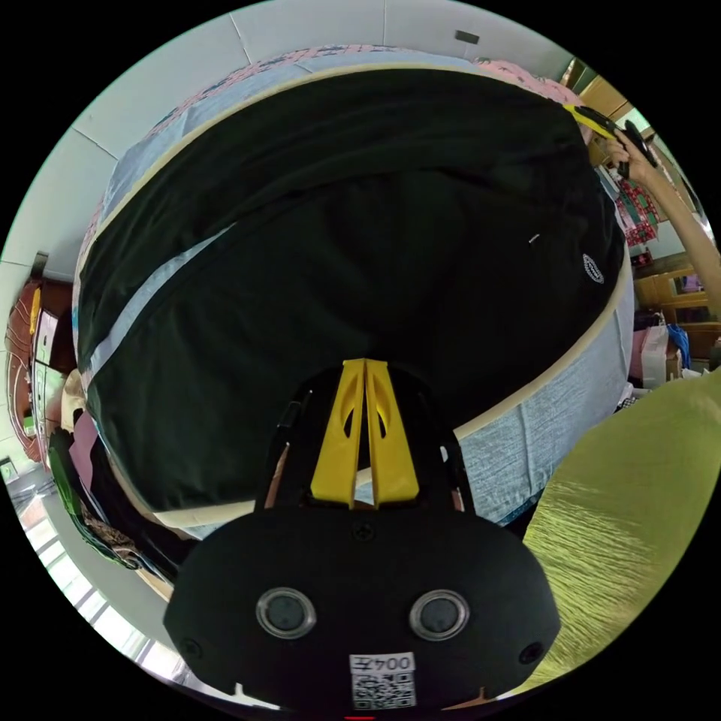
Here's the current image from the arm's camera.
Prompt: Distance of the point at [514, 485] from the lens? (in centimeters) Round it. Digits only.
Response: 39

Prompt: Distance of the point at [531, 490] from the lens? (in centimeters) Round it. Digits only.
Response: 39

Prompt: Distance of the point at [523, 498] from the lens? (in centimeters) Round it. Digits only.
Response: 39

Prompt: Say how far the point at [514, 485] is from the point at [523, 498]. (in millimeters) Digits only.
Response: 71

